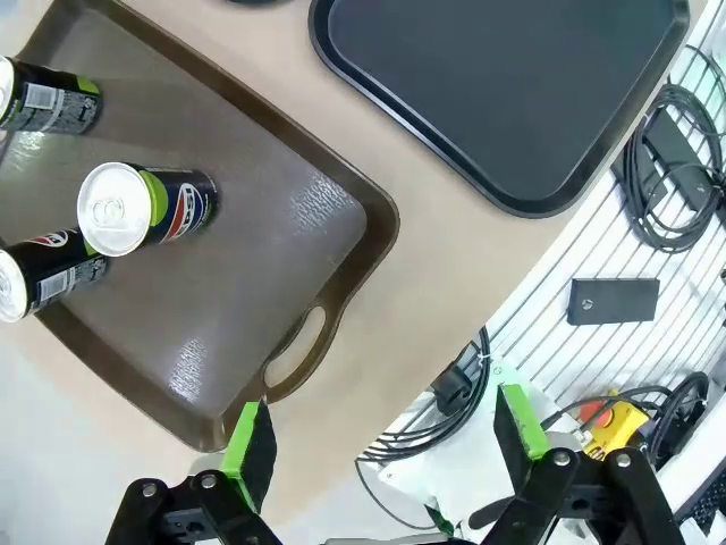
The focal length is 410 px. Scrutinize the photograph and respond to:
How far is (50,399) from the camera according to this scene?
14.12 inches

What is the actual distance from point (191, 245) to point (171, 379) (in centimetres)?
13.1

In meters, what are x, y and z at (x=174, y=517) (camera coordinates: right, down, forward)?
(-0.049, 0.062, 0.086)

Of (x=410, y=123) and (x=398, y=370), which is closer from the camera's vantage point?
(x=410, y=123)

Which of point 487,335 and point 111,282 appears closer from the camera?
point 111,282

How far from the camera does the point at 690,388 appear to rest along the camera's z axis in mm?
506

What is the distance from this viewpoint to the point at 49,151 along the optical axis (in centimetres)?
29.1

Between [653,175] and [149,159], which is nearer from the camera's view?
[149,159]

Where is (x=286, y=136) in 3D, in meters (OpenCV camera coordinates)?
(-0.058, -0.107, 0.295)

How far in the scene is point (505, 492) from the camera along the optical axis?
0.421 meters

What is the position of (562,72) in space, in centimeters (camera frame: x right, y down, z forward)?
(16.7, -17.3, 28.7)

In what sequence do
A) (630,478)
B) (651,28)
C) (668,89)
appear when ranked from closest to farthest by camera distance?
(630,478) < (651,28) < (668,89)

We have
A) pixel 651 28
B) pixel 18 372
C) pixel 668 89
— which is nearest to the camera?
pixel 651 28

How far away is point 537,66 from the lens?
28.6cm

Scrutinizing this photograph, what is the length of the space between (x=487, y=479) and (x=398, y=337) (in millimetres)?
241

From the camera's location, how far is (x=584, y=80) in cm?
28.8

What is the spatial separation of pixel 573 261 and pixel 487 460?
271 millimetres

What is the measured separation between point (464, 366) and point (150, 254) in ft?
1.259

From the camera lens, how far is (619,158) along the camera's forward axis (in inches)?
17.24

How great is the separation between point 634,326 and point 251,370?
0.517 m

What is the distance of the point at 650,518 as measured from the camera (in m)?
0.066

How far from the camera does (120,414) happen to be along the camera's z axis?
0.361m

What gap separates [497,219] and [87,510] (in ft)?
2.028
